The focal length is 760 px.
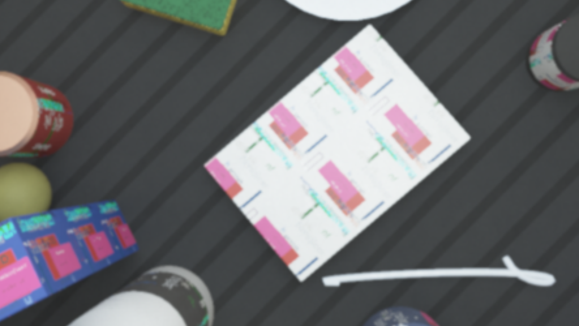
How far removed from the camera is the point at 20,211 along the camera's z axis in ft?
2.293

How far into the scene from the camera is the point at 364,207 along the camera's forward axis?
72.6 cm

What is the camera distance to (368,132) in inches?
28.60

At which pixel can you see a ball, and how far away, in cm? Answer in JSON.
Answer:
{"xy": [16, 192], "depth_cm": 69.5}

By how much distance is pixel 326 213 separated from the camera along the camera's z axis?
0.726m

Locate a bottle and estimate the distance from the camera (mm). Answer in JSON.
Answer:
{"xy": [578, 52], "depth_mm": 645}

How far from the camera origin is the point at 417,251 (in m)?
0.751

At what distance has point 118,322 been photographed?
512 millimetres

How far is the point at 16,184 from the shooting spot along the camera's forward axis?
2.285ft
